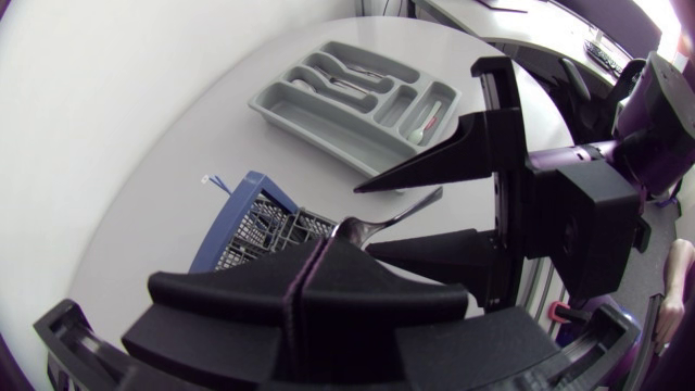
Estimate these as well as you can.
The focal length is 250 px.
> Tell me the distance between the camera and the spot at pixel (483, 246).
[a] 2.9 cm
[b] 5.9 cm
[c] 1.5 cm
[d] 11.8 cm
[d] 11.8 cm
> the spot at pixel (177, 36) vs the spot at pixel (493, 39), which is further away
[a] the spot at pixel (177, 36)
[b] the spot at pixel (493, 39)
[b] the spot at pixel (493, 39)
> Checking: how far is the spot at pixel (379, 13) from my camera right now?
[a] 108.3 cm
[b] 28.9 cm
[c] 55.9 cm
[a] 108.3 cm
> Does the spot at pixel (536, 238) appear closer to the camera than the spot at pixel (430, 217) in this picture?
[a] No
[b] Yes
[b] Yes
> What's the distance from my viewpoint to the spot at pixel (142, 50)?
[a] 72.1 cm
[b] 22.8 cm
[c] 40.6 cm
[c] 40.6 cm
